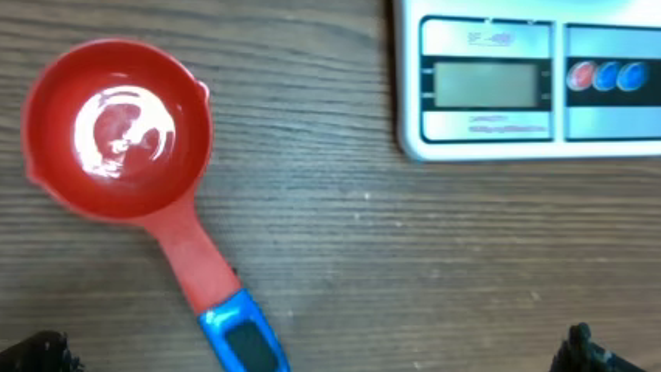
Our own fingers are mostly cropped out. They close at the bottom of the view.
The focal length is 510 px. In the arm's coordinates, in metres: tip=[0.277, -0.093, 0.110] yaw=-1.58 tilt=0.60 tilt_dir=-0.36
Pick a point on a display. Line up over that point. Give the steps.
Display: at (475, 84)
Going straight down, the gripper lands at: (254, 295)
Error right in the image ≈ 0.095 m
Error up in the image ≈ 0.092 m
Image right, in the arm's axes = (cos(yaw), sin(yaw)) = (cos(-1.58), sin(-1.58)) = (-0.009, -1.000)
Image up, in the arm's axes = (-sin(yaw), cos(yaw)) = (1.000, -0.009)
Move = error right * image right + error up * image up = 0.095 * (-0.009, -1.000) + 0.092 * (1.000, -0.009) = (0.091, -0.096) m
Target = tip + move = (0.277, -0.093) + (0.091, -0.096) = (0.368, -0.189) m
Distance to move = sqrt(0.091^2 + (-0.096)^2) = 0.132 m
Lined up to begin with (within 0.02 m)? 0.132 >= 0.02, so no
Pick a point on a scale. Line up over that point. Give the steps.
Scale: at (543, 20)
Going straight down, the gripper lands at: (254, 295)
Error right in the image ≈ 0.129 m
Error up in the image ≈ 0.123 m
Image right, in the arm's axes = (cos(yaw), sin(yaw)) = (cos(-1.58), sin(-1.58)) = (-0.009, -1.000)
Image up, in the arm's axes = (-sin(yaw), cos(yaw)) = (1.000, -0.009)
Move = error right * image right + error up * image up = 0.129 * (-0.009, -1.000) + 0.123 * (1.000, -0.009) = (0.122, -0.130) m
Target = tip + move = (0.277, -0.093) + (0.122, -0.130) = (0.399, -0.223) m
Distance to move = sqrt(0.122^2 + (-0.130)^2) = 0.178 m
Lined up to begin with (within 0.02 m)? 0.178 >= 0.02, so no
